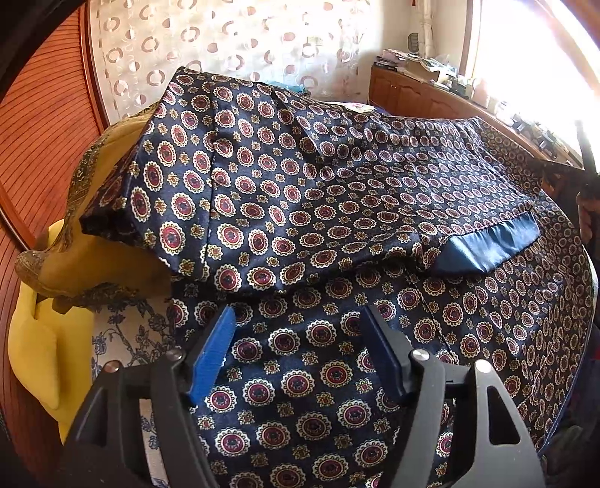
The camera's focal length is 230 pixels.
Prompt: Is point x=193, y=228 nearer to the camera than point x=321, y=71, or the other way round? Format: JSON
Response: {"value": "point x=193, y=228"}

Prompt: How far into the scene is point x=239, y=278, counting from the camera, in cm? Format: JSON
Response: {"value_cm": 11.1}

Prompt: Camera-to-point x=282, y=443 range, in cm? Format: JSON
Response: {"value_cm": 7.7}

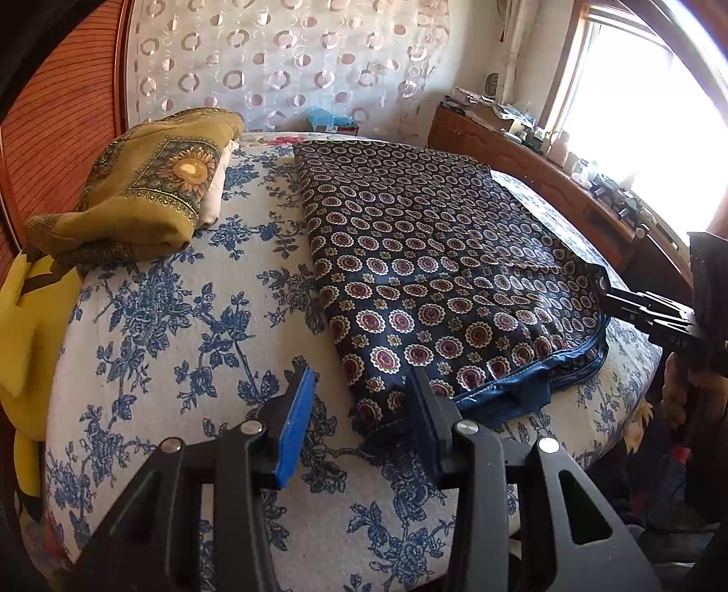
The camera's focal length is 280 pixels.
Prompt: Is point x=362, y=499 nearer to the camera than point x=397, y=116, or the other way round? Format: JSON
Response: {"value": "point x=362, y=499"}

Prompt: How far into the scene is point x=462, y=466, counting from the camera, in cm? Format: JSON
Response: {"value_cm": 6.3}

Prompt: Camera-to-point x=521, y=465 range, in cm? Format: JSON
Response: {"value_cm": 6.0}

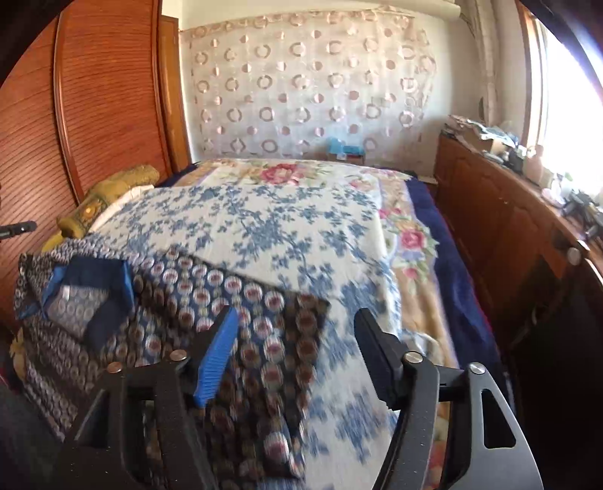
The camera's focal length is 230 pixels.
Prompt: Is point x=426, y=179 nearer to the camera than point x=343, y=73, or the other way round? Format: JSON
Response: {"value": "point x=343, y=73"}

Prompt: How far into the scene is point x=359, y=406, counting from the camera, in cm? Format: JSON
Response: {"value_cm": 13.9}

Prompt: Camera-to-point x=173, y=74 range, in cm? Format: JSON
Response: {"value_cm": 148.0}

